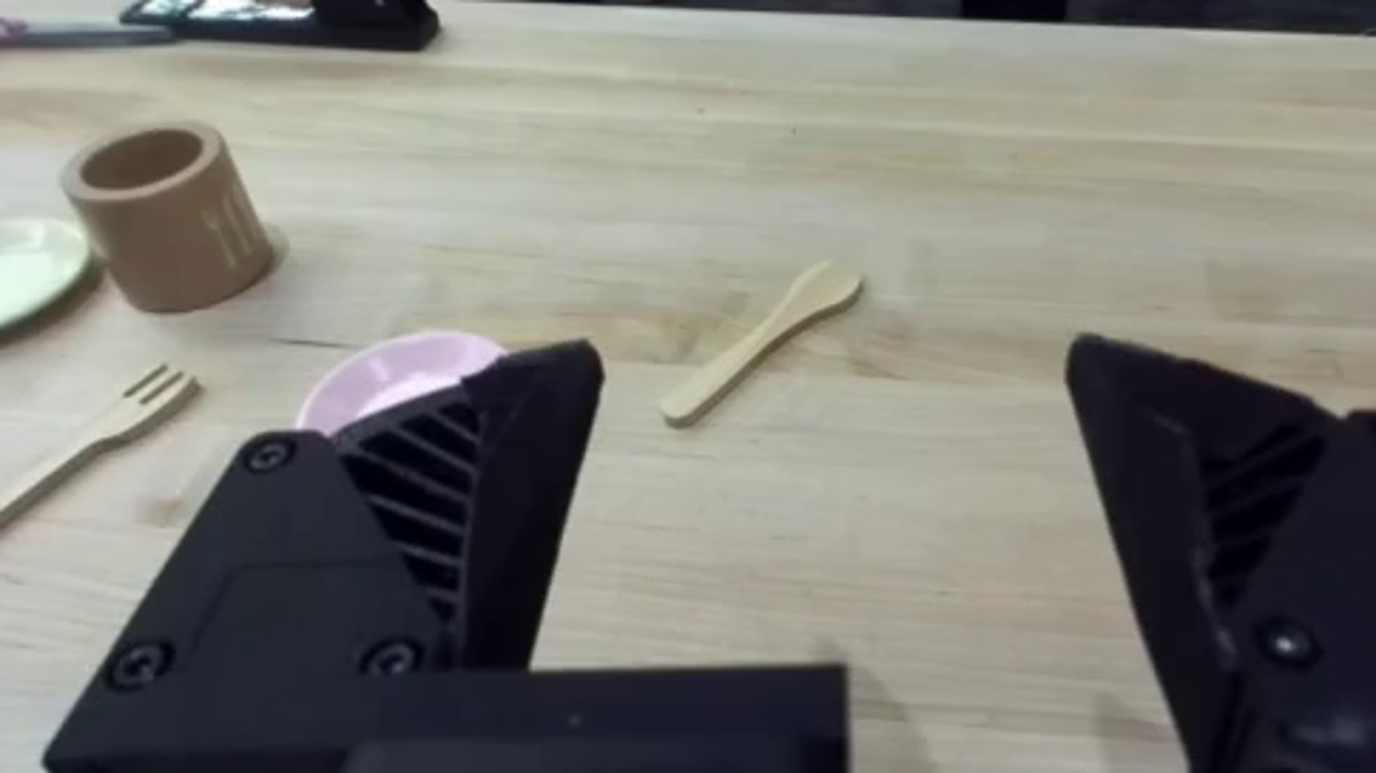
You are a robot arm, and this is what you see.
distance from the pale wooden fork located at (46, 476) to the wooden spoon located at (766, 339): 10.0 in
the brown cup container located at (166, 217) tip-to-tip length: 3.1 in
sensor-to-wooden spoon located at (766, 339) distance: 16.1 in
